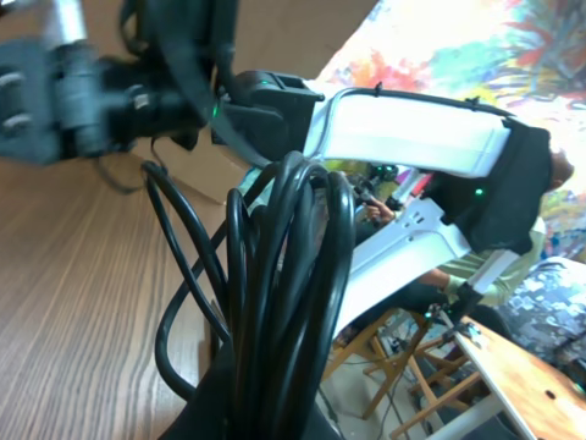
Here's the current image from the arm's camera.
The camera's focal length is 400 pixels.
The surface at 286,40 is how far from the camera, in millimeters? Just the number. 805
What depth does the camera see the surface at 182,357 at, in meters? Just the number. 0.516
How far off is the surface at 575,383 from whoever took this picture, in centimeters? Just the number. 220.7
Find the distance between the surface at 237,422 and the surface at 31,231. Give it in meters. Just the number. 0.544
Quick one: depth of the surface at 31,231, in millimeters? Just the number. 492
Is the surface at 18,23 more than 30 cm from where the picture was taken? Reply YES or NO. YES
